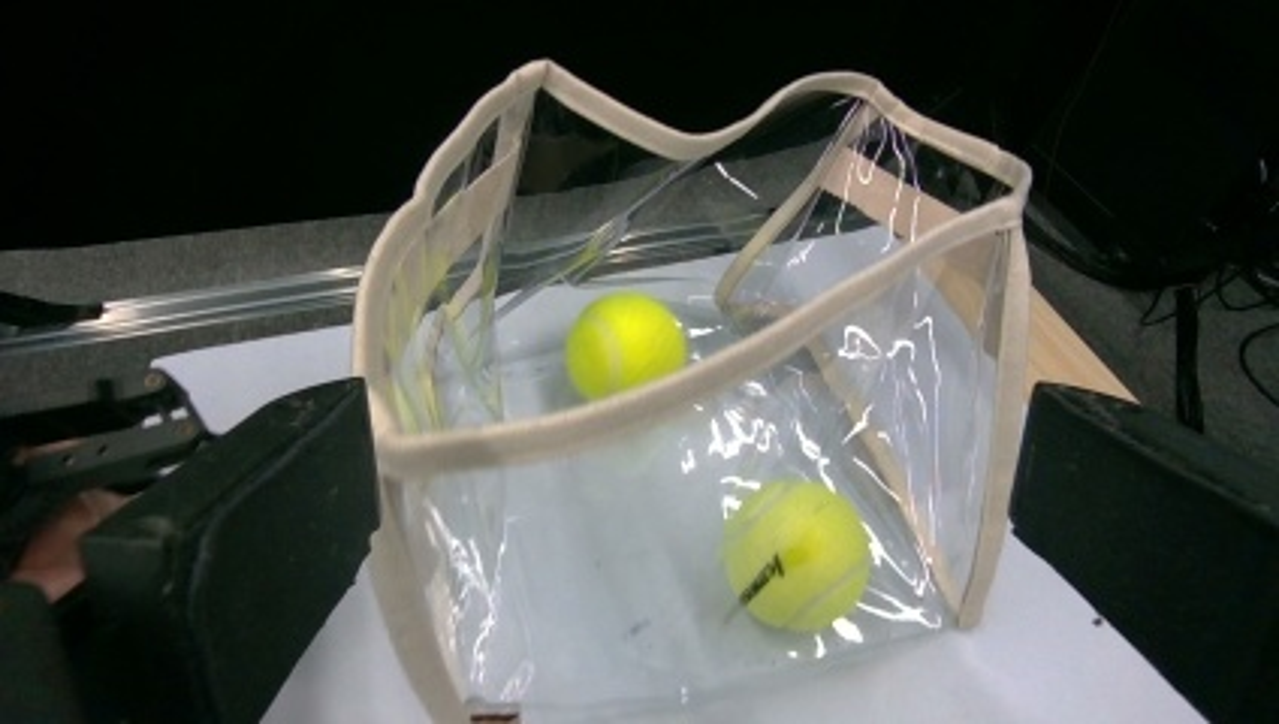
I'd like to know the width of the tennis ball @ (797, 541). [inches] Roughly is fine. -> 3 inches
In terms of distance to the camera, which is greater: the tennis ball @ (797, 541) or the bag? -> the bag
